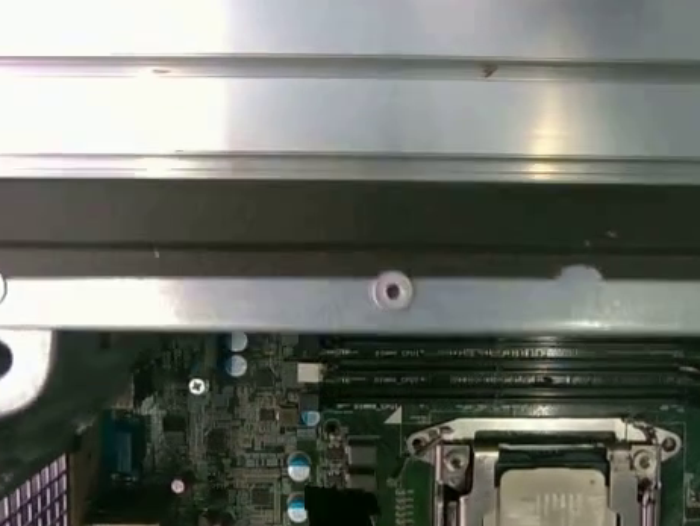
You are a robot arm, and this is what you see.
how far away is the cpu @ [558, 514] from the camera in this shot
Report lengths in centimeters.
approximately 22.2 centimeters

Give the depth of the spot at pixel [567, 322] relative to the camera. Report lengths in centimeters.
approximately 7.7 centimeters

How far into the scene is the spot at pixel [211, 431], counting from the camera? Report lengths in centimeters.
approximately 22.1 centimeters

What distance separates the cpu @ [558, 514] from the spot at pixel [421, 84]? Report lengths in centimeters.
approximately 17.8 centimeters

